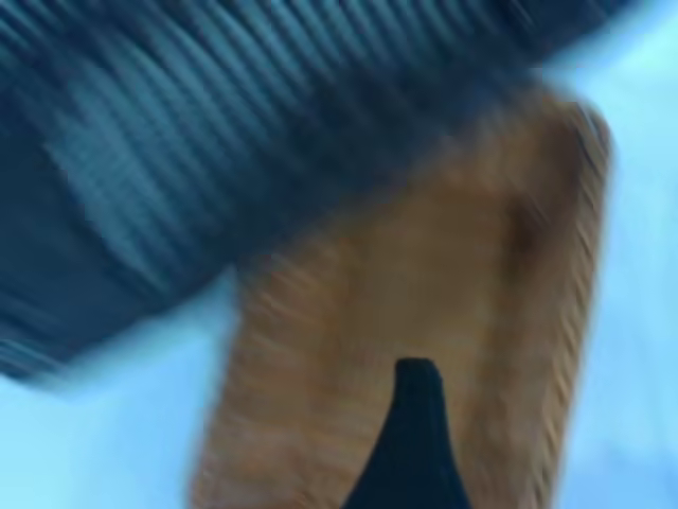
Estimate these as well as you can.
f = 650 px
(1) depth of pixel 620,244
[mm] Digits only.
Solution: 464
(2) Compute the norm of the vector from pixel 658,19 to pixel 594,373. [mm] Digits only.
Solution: 265
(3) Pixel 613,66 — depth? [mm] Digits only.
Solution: 492
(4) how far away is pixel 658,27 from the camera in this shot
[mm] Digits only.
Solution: 483
